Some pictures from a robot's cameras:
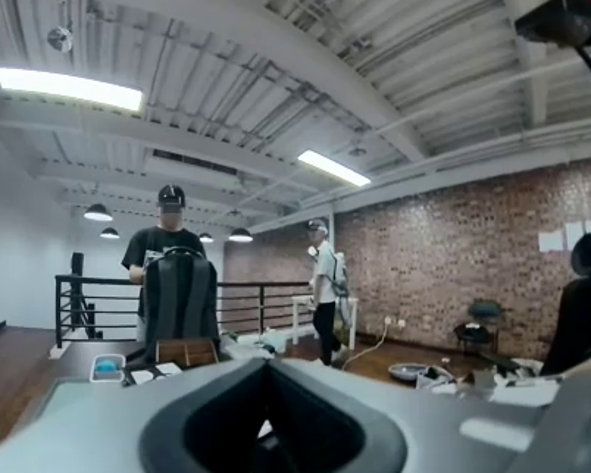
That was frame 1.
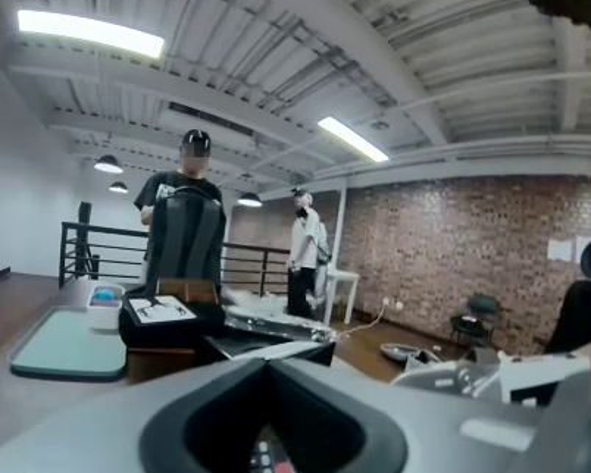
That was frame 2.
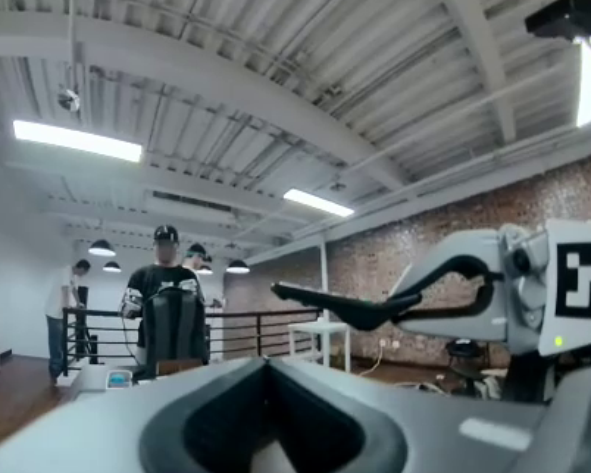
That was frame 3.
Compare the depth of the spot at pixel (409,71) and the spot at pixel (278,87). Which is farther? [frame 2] The spot at pixel (278,87).
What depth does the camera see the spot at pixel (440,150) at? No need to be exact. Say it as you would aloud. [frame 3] Two hundred seventy-six centimetres.
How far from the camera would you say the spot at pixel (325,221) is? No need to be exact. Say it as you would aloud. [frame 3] Four hundred thirteen centimetres.
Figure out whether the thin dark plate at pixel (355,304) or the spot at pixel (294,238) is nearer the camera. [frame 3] The thin dark plate at pixel (355,304).
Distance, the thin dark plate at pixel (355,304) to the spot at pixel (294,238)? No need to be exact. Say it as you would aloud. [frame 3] Four hundred eighty-nine centimetres.
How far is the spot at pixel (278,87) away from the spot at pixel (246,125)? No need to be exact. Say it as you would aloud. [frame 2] Seventy centimetres.
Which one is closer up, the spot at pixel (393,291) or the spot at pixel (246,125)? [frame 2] The spot at pixel (246,125).
